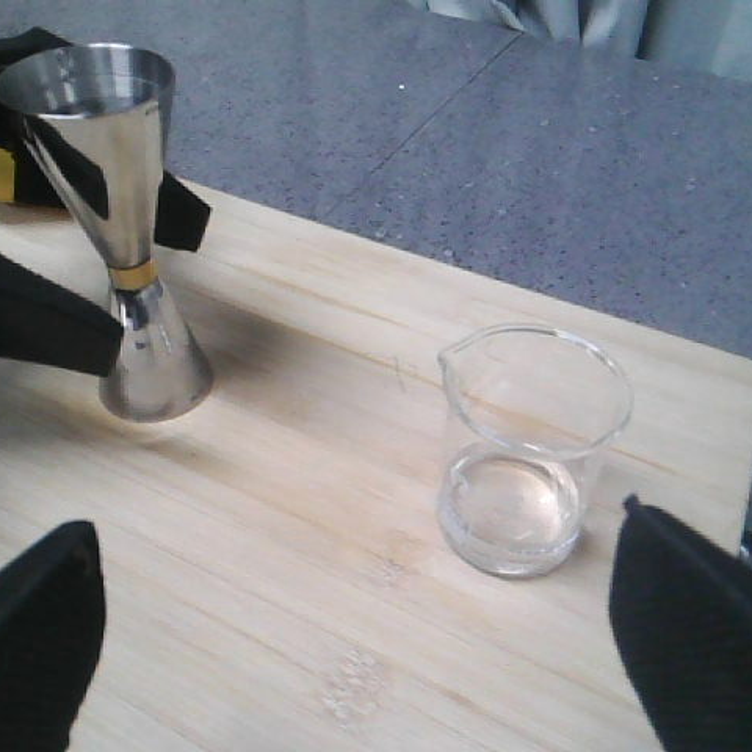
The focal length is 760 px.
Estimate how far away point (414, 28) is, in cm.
58.6
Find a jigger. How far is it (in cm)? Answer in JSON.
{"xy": [88, 105], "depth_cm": 21.1}
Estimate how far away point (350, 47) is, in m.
0.56
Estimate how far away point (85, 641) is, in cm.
10.7
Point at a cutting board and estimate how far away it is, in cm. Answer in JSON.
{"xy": [293, 610], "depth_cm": 21.7}
